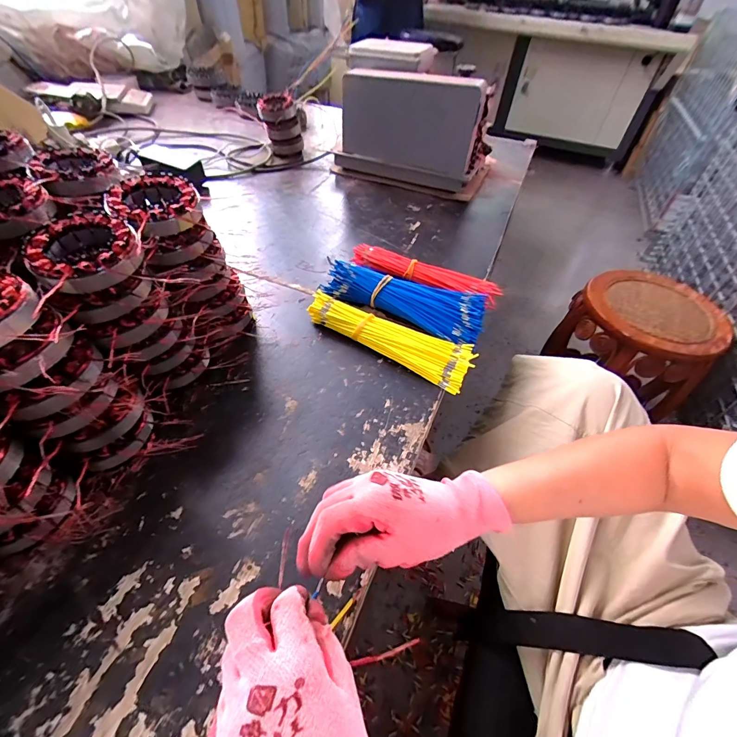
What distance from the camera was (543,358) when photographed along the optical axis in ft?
1.916

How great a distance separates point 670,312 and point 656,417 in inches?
10.84

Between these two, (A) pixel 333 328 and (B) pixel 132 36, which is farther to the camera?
(B) pixel 132 36

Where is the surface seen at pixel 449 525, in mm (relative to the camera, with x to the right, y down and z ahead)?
(60, 116, 270)

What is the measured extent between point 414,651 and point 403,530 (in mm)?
660

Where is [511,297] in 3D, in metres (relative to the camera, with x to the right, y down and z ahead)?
(0.579, -0.285, 1.468)

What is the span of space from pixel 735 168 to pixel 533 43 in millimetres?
1487

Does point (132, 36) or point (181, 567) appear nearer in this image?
point (181, 567)

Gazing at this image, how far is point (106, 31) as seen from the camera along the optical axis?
3.814 ft

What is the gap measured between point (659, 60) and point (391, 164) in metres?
1.928

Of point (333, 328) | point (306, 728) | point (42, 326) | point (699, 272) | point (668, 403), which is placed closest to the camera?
point (306, 728)

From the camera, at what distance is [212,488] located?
0.375 meters

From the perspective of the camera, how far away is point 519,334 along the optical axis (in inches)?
53.60

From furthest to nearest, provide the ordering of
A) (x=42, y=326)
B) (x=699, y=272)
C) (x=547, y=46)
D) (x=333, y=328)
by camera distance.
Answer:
(x=547, y=46)
(x=699, y=272)
(x=333, y=328)
(x=42, y=326)

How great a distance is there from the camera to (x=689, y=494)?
0.978ft

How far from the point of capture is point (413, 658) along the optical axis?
0.725m

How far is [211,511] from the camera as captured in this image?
0.359 metres

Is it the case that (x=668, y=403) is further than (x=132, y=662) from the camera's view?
Yes

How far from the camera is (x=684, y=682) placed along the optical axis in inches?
11.46

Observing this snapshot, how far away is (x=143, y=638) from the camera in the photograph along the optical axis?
0.957 ft

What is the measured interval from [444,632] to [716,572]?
545 mm

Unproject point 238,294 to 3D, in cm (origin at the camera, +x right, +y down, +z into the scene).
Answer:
(-17.5, -9.9, 48.9)

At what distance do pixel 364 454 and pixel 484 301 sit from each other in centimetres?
30.2
